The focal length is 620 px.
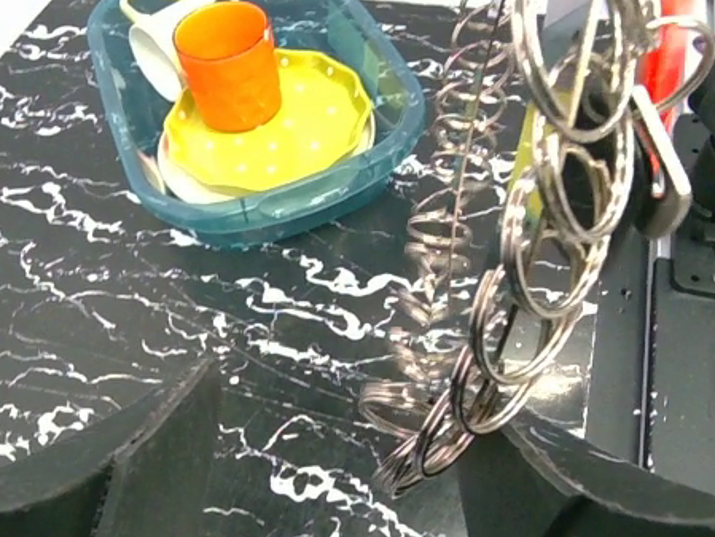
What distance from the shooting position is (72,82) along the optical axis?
0.705 meters

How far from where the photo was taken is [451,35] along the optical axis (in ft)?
2.284

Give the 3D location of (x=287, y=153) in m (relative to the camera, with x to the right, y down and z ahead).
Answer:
(-0.065, -0.105, 0.580)

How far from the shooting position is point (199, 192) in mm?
558

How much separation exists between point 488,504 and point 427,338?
1.250 ft

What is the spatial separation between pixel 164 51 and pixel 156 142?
88mm

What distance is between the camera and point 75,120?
66.6 cm

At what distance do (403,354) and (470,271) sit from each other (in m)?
0.095

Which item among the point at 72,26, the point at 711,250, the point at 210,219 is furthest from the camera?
the point at 72,26

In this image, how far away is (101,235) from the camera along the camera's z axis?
1.861ft

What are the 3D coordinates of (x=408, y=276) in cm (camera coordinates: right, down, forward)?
(4.2, 0.7, 51.5)

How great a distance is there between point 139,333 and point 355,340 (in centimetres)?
17.8

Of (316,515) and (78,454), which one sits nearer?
(78,454)

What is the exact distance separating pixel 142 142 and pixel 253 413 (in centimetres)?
32.7

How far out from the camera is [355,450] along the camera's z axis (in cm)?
43.3

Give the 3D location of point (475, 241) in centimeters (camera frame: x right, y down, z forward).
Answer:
(10.0, -2.2, 53.1)

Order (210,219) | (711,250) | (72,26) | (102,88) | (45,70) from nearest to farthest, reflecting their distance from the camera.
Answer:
(210,219) < (711,250) < (102,88) < (45,70) < (72,26)

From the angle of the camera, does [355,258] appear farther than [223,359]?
Yes

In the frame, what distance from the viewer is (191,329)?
0.501m

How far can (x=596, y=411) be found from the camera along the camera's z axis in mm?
443

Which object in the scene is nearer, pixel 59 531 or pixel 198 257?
pixel 59 531

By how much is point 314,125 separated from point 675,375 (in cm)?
37.7

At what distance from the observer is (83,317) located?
20.27 inches
